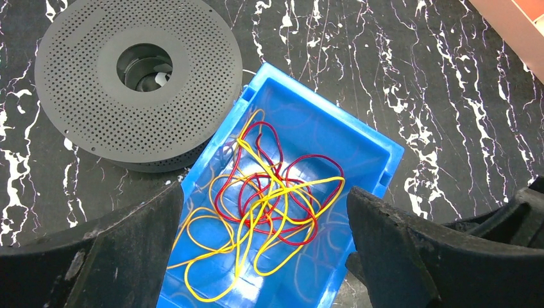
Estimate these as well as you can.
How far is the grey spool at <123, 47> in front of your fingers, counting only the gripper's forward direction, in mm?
Approx. 182 millimeters
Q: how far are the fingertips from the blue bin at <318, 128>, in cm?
Approx. 14.8 centimeters
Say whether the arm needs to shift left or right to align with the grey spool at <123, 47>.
Left
